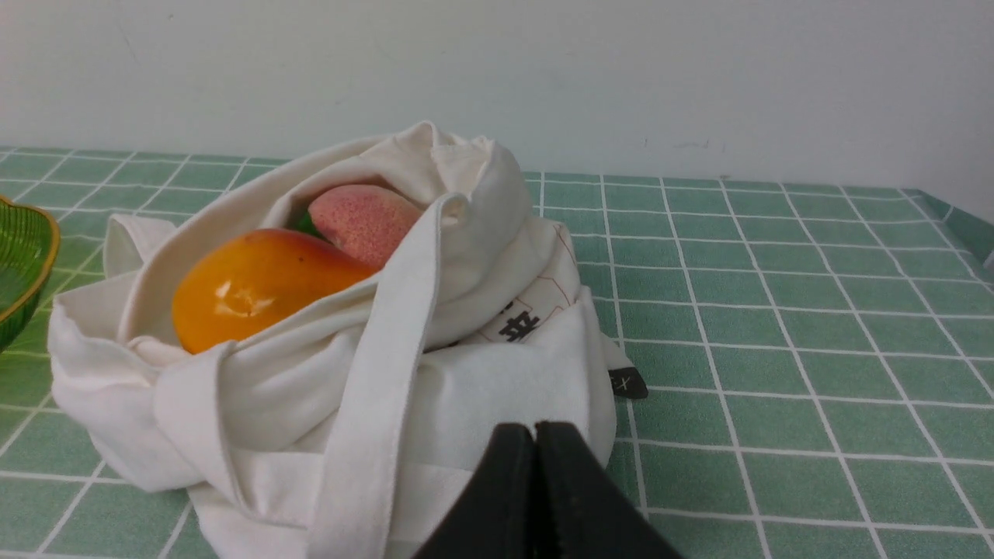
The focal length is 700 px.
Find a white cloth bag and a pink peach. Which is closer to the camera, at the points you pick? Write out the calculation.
White cloth bag: pixel (481, 389), depth: about 25.1 cm
Pink peach: pixel (365, 222), depth: about 34.6 cm
Compare the depths: 25.1 < 34.6
Closer: white cloth bag
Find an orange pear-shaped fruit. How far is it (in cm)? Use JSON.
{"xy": [255, 283], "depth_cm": 28.1}
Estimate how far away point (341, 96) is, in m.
0.55
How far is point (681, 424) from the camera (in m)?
0.36
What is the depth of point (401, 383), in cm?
23.8
